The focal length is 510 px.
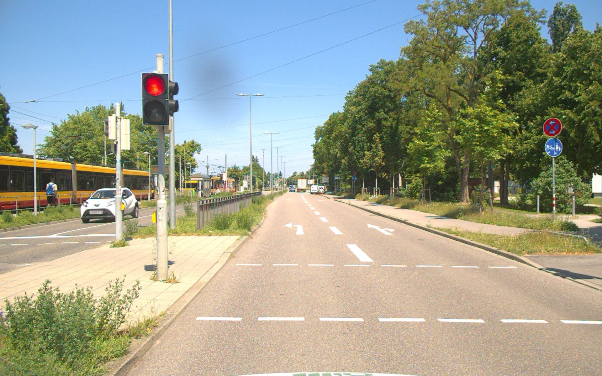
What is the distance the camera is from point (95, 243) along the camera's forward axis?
14.2 metres

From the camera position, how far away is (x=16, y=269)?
888 cm

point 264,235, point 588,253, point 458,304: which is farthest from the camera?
point 264,235

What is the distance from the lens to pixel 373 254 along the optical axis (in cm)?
1124

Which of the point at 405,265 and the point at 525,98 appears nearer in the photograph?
the point at 405,265

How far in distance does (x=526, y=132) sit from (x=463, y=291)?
28.6 meters

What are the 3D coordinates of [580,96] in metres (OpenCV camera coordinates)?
(15.03, -4.65, 27.73)

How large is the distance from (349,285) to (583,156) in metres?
25.7

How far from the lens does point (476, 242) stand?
13.3 meters

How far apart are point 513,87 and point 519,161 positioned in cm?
864

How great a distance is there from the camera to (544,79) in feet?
122

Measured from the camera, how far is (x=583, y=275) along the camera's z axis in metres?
8.72

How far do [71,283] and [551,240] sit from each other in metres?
10.1

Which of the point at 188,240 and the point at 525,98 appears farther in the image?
the point at 525,98

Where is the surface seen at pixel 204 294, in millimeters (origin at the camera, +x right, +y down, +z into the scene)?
(-1415, 1461, 7092)

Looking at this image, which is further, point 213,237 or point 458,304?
point 213,237

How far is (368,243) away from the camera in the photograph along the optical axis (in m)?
13.6

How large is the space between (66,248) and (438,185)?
34527mm

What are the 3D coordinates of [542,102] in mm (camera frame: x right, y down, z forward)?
(15366, -5086, 32930)

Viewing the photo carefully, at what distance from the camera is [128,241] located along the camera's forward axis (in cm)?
1375

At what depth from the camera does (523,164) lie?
31443 mm

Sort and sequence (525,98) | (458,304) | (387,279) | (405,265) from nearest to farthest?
(458,304) → (387,279) → (405,265) → (525,98)

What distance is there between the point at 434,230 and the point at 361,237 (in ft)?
11.0
